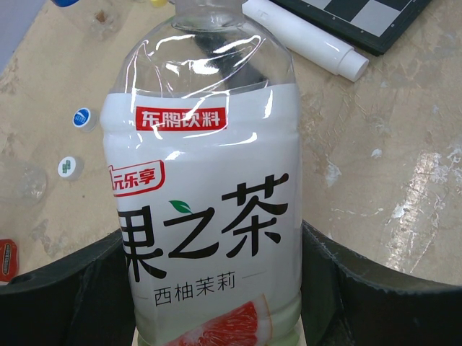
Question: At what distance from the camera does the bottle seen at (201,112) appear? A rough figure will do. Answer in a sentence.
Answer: The distance from the camera to the bottle seen at (201,112) is 3 in.

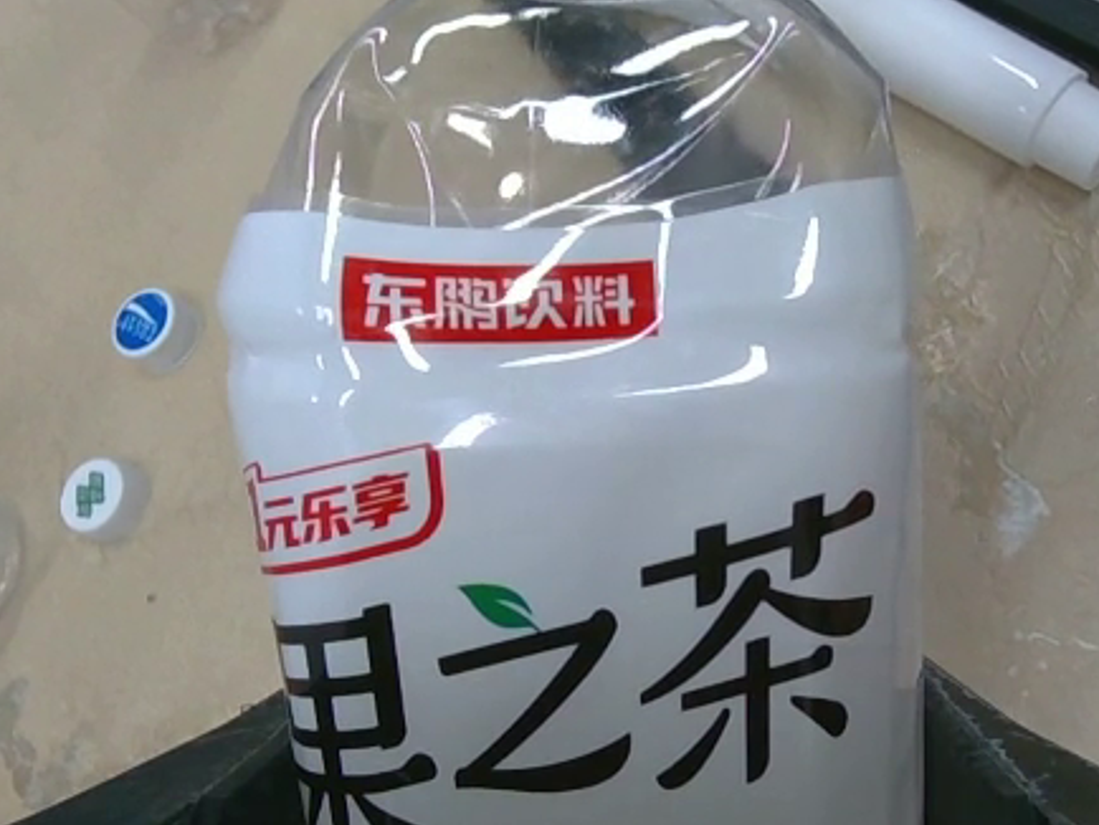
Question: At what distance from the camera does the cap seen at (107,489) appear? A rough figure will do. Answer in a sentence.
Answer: The distance from the camera to the cap seen at (107,489) is 14 in.

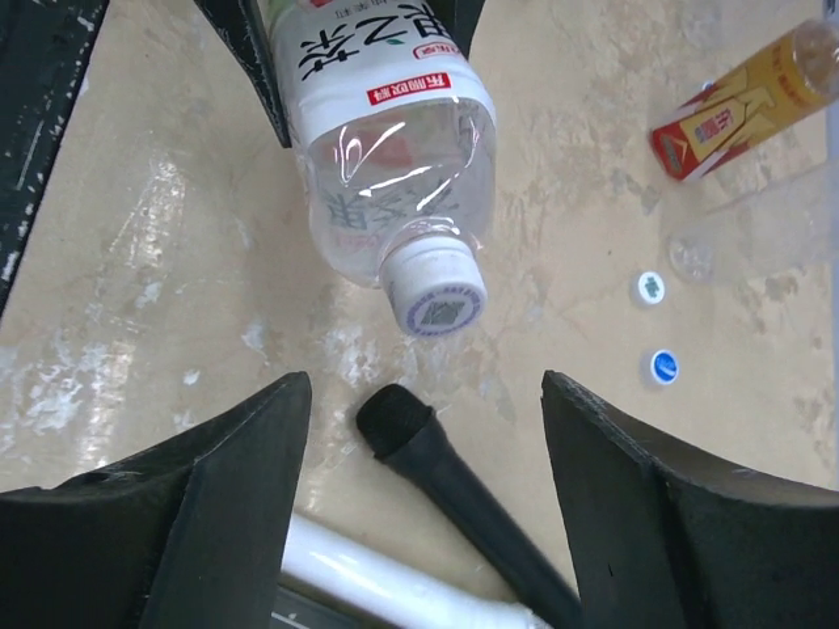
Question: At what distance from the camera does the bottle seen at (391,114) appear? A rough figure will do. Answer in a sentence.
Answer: The distance from the camera to the bottle seen at (391,114) is 6 in.

